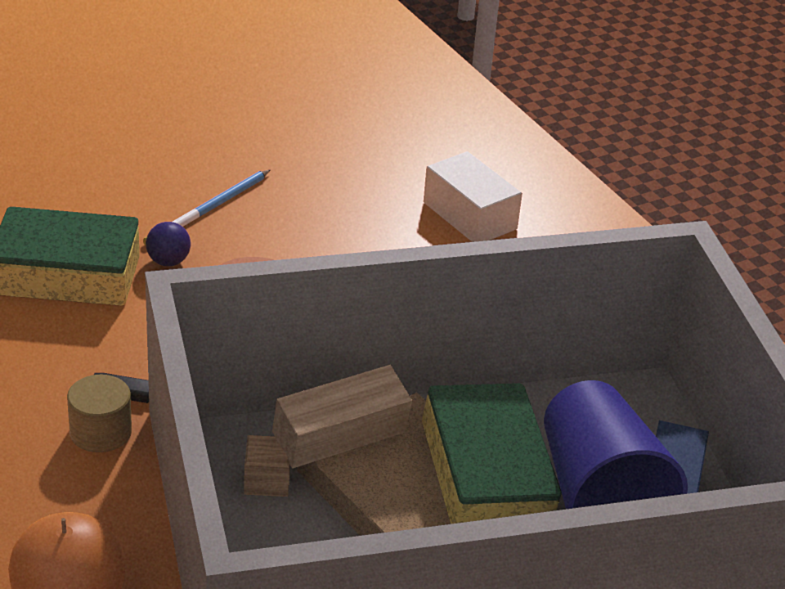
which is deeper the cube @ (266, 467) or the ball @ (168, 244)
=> the ball
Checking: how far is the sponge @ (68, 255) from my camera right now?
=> 123 cm
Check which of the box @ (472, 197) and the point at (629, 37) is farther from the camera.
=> the point at (629, 37)
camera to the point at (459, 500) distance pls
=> 103 cm
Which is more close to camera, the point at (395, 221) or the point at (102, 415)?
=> the point at (102, 415)
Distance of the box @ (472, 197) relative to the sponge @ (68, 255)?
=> 31 cm
